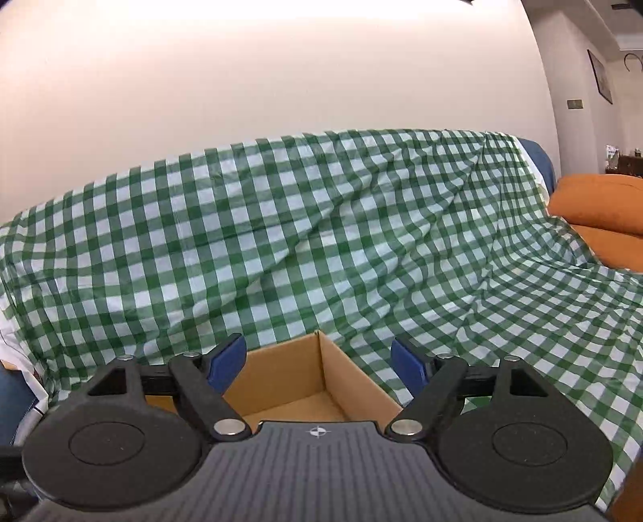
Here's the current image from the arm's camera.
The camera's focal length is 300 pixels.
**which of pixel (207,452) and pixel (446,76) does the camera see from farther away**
Pixel (446,76).

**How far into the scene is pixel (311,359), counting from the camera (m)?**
Roughly 0.406 metres.

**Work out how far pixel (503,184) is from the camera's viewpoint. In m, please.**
Roughly 0.853 metres.

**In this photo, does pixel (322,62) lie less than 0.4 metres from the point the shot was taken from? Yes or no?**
No.

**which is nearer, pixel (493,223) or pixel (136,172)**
Pixel (136,172).

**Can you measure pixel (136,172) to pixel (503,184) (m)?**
Roughly 1.076 metres.

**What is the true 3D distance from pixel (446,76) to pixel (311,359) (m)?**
Roughly 1.094 metres.

